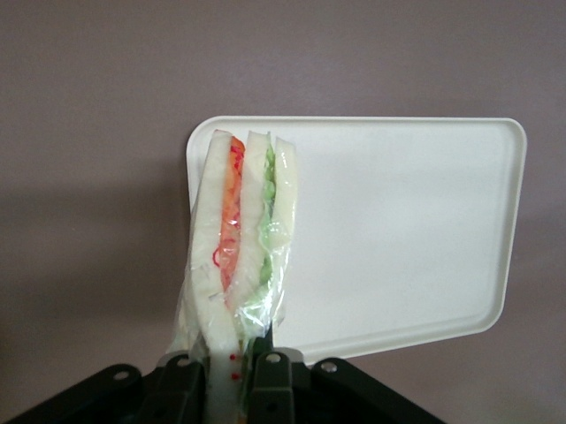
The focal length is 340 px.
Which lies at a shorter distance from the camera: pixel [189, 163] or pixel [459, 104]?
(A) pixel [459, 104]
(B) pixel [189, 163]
B
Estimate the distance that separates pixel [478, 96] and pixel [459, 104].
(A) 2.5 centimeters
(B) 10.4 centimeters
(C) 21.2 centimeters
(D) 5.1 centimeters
A
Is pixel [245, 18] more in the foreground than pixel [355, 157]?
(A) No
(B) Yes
B
